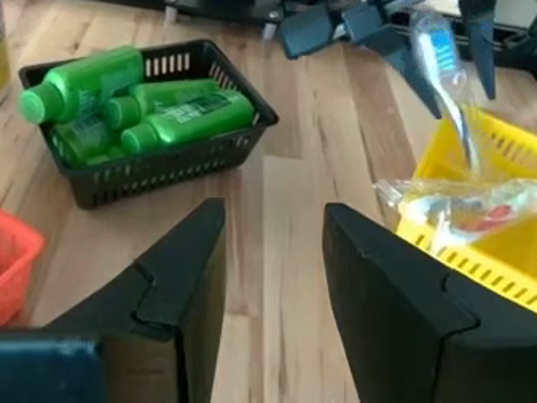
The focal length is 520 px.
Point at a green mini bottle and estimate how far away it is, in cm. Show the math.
Location: (83, 83)
Opposite edges: (73, 61), (90, 112)
Apparent size = sqrt((90 - 73)**2 + (112 - 61)**2) = 54 px
Actual size ~ 3.6 cm
Depth = focal length * actual size / apparent size = 520 * 3.6 / 54 = 34.7 cm
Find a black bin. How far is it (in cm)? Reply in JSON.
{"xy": [110, 180], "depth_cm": 33.0}
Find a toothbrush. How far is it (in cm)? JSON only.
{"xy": [434, 42], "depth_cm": 32.4}
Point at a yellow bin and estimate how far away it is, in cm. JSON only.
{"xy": [529, 260], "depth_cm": 37.1}
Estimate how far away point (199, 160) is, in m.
0.364
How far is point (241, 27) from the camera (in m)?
0.562
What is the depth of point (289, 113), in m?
0.463
